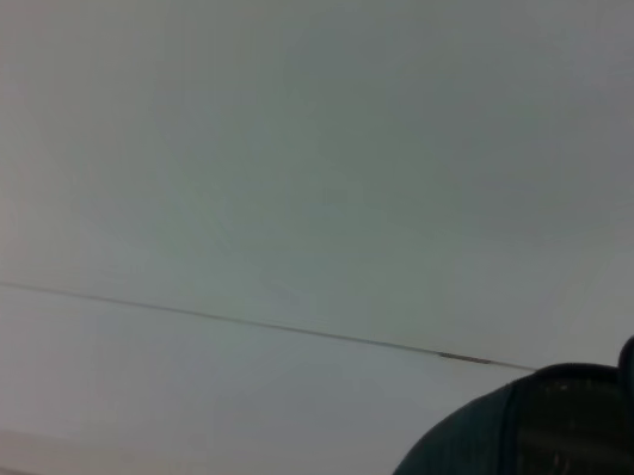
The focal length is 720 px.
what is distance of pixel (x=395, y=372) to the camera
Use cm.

about 67.9 cm

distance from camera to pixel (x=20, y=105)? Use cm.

about 45.7 cm

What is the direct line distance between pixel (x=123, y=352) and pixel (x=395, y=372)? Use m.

about 0.284 m

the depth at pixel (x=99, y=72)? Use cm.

about 42.3 cm

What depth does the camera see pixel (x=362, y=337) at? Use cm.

about 63.3 cm

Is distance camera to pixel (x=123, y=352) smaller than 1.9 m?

yep

